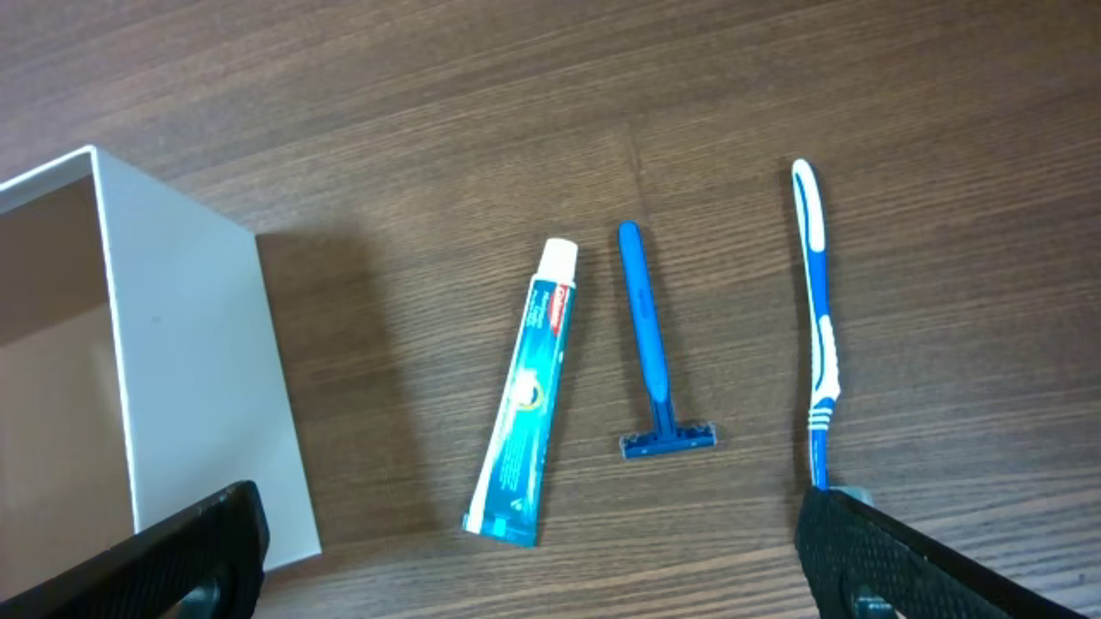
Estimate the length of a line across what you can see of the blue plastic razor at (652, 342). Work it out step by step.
True size ≈ 11.1 cm
Opposite edges: (633, 221), (670, 452)
Apparent size = √((670 − 633)² + (452 − 221)²) = 234 px
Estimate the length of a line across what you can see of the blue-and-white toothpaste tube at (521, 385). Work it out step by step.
True size ≈ 13.6 cm
Opposite edges: (498, 539), (542, 254)
Apparent size = √((542 − 498)² + (539 − 254)²) = 288 px
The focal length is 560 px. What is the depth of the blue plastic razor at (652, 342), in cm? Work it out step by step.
Depth = focal length × true size ÷ apparent size = 560 × 11.1 ÷ 234 = 26.6 cm
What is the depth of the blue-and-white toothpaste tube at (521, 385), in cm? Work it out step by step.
Depth = focal length × true size ÷ apparent size = 560 × 13.6 ÷ 288 = 26.4 cm
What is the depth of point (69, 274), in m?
0.30
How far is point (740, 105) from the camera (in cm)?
29.4
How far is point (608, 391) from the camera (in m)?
0.27
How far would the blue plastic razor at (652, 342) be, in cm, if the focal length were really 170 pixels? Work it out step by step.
Depth = focal length × true size ÷ apparent size = 170 × 11.1 ÷ 234 = 8.1 cm
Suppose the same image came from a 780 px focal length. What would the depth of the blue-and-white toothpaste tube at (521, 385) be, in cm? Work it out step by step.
Depth = focal length × true size ÷ apparent size = 780 × 13.6 ÷ 288 = 36.8 cm
